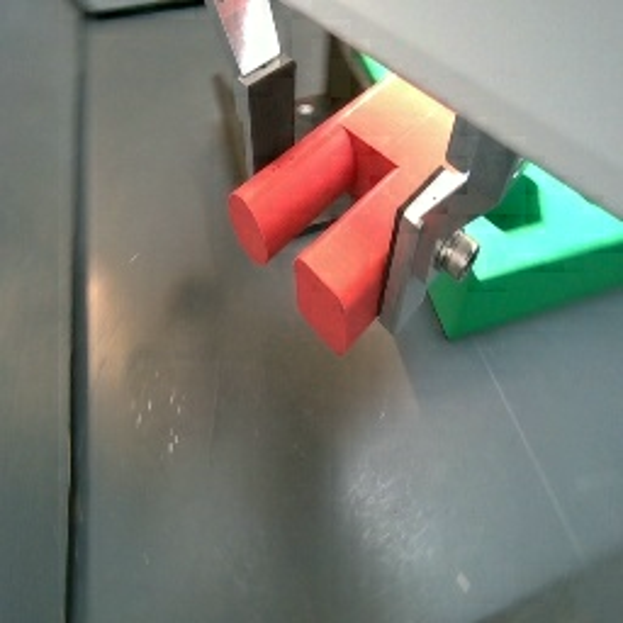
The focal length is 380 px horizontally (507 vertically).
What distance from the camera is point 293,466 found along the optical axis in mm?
213

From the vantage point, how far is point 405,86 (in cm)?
18.1

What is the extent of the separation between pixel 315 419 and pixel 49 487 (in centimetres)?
13.9

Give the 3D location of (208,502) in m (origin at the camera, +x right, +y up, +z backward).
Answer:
(-0.051, -0.076, -0.203)

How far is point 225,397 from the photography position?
0.751 feet

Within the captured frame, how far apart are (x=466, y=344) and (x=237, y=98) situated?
18.5 cm

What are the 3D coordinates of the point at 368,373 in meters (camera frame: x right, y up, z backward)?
(0.040, -0.028, -0.240)

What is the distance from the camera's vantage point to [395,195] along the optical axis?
0.147m

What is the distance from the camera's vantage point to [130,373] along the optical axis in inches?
9.20

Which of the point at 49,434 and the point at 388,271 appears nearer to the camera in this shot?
the point at 388,271

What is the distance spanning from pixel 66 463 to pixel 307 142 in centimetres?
17.3

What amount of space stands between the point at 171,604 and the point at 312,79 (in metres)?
0.351

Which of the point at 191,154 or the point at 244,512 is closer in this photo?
the point at 244,512

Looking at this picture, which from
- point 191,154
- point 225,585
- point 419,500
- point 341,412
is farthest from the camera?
point 191,154

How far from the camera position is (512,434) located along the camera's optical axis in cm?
22.5

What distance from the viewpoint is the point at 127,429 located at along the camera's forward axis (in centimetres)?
21.8

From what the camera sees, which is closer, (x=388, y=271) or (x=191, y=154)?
(x=388, y=271)

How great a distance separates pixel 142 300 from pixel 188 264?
0.121 feet

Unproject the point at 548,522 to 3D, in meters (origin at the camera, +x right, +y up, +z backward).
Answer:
(0.132, -0.085, -0.204)

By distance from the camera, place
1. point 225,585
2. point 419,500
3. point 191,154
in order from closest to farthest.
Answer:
point 225,585 → point 419,500 → point 191,154

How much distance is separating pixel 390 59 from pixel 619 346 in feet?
0.896

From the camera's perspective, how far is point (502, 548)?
198 millimetres

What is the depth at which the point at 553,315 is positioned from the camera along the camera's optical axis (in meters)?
0.264
